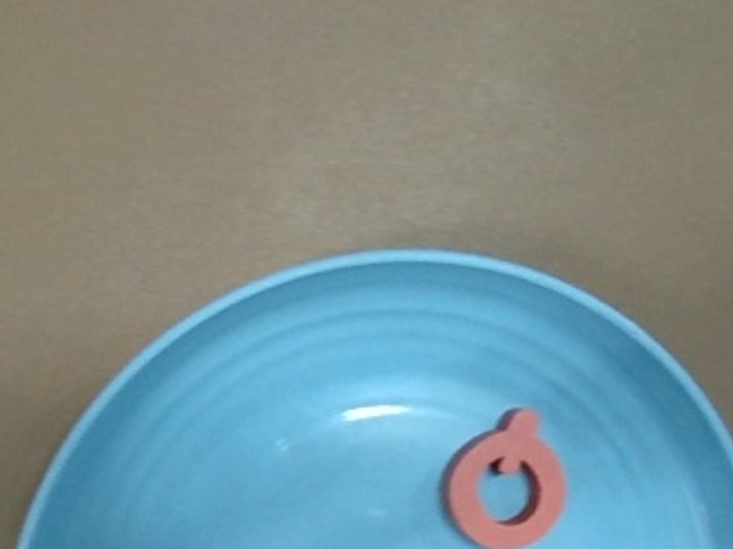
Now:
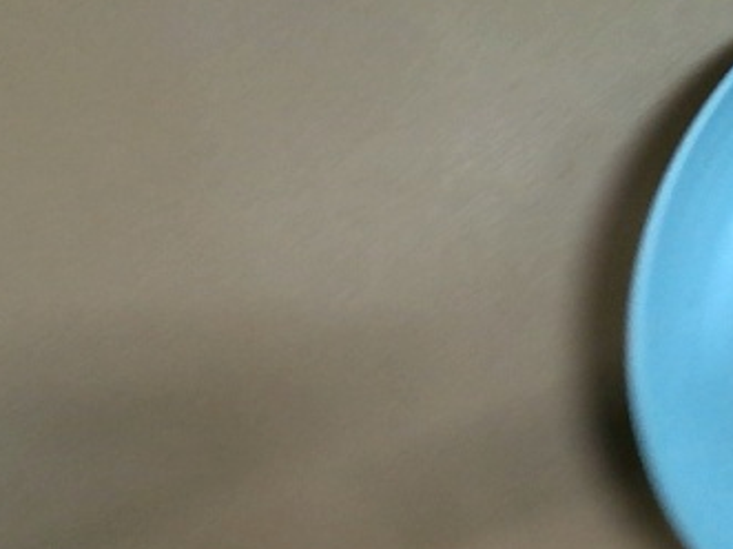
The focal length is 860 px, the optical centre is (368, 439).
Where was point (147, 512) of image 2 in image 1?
out of view
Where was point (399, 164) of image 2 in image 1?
out of view
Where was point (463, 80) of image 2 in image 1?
out of view
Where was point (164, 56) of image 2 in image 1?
out of view
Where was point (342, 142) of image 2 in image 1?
out of view
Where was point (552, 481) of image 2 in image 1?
out of view
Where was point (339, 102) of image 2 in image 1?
out of view
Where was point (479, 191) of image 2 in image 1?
out of view
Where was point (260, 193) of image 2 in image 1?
out of view
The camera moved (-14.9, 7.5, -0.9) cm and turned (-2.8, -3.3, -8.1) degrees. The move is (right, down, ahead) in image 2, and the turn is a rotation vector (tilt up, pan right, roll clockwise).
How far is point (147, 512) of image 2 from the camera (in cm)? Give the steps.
Match in image 1: out of view, so can't triangulate
Depth by eye: about 24.7 cm
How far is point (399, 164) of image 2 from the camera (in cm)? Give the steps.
Match in image 1: out of view, so can't triangulate
Depth by eye: about 23.5 cm
